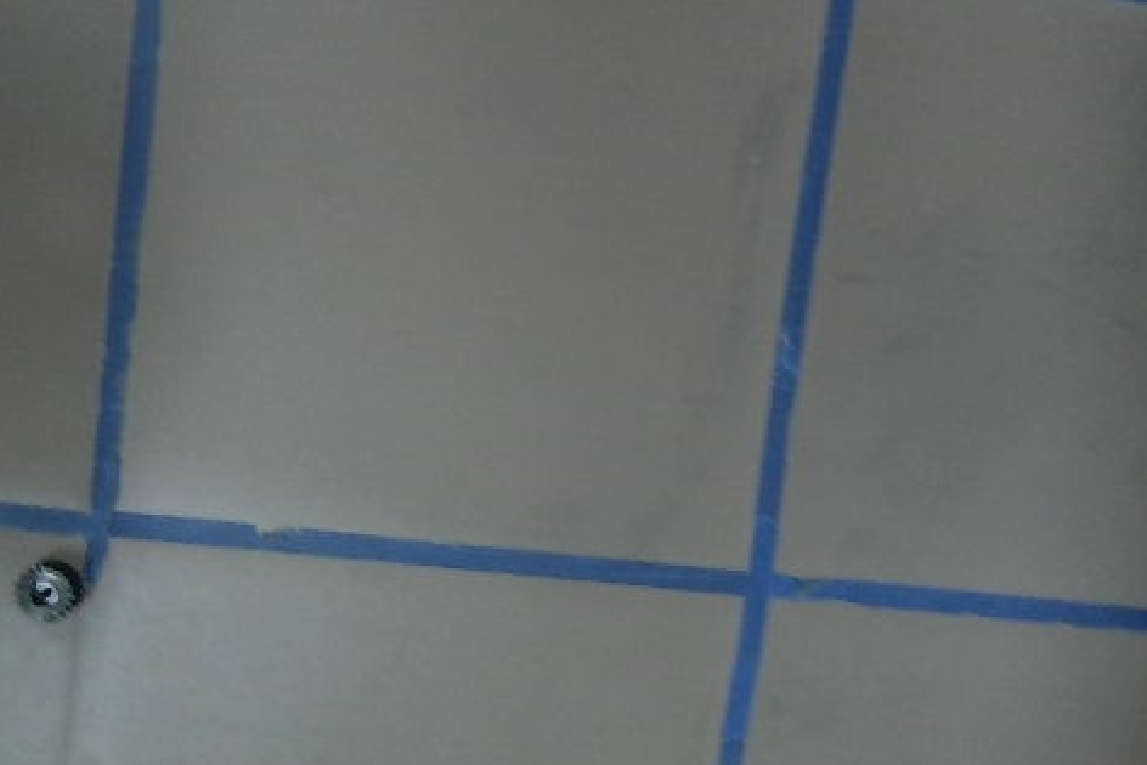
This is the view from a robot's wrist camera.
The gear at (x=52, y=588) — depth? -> Its depth is about 16in.
